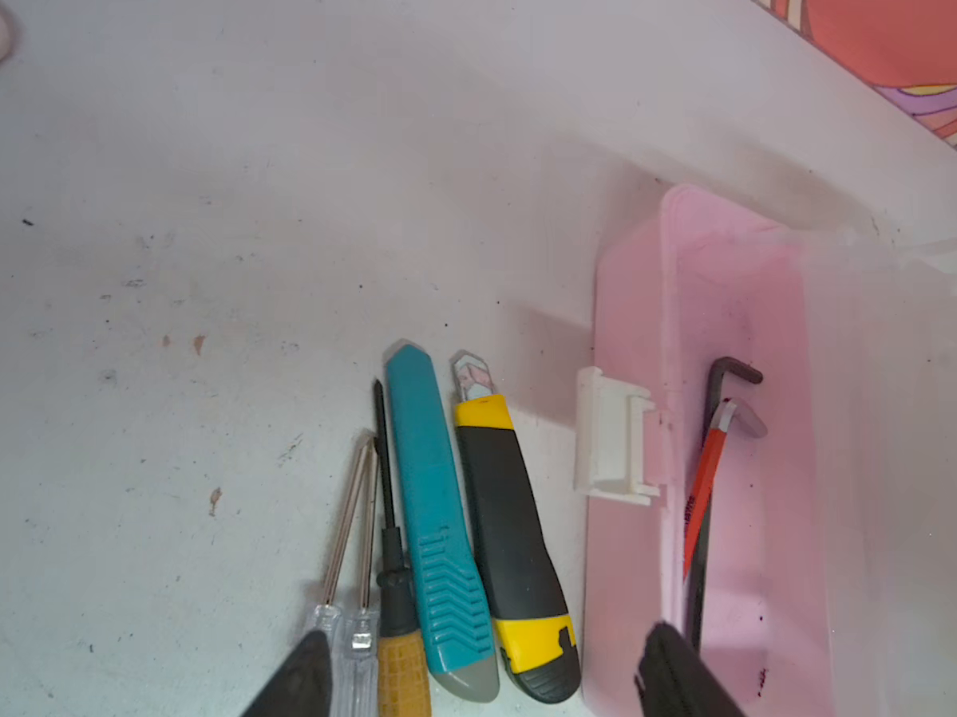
Q1. What's the forward offset of the teal knife located at <435, 518> from the fingertips along the tool axis?
A1. ~13.3cm

Q2. how much further does the gripper need to advance to be level with the yellow-black knife located at <508, 533>
A2. ~13.8cm

Q3. Should the end effector go left or right so it's aligned with the teal knife located at <435, 518>?
A3. Left

Q4. How far sideways must you move the gripper to be aligned with the yellow-black knife located at <508, 533>?
A4. 1.5cm right

